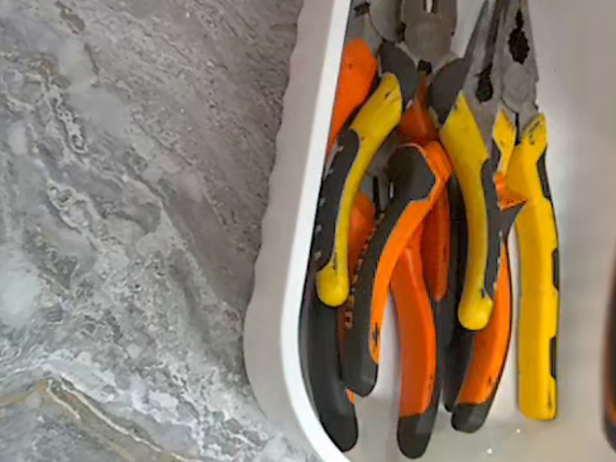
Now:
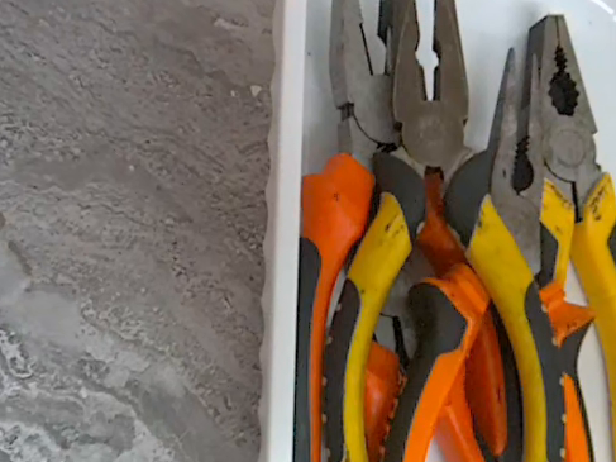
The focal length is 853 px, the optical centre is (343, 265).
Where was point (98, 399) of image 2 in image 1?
[135, 186]
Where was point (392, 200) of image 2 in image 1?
[392, 78]
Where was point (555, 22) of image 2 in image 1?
out of view
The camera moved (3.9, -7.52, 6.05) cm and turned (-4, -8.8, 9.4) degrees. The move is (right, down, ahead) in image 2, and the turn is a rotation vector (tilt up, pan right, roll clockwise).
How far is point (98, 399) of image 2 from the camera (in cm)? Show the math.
Same point in image 1: (135, 186)
Lens distortion: small, but non-square pixels can throw off triangulation
Depth: about 24.8 cm
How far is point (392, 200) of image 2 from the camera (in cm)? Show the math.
Same point in image 1: (392, 78)
Lens distortion: small, but non-square pixels can throw off triangulation
Depth: about 24.2 cm
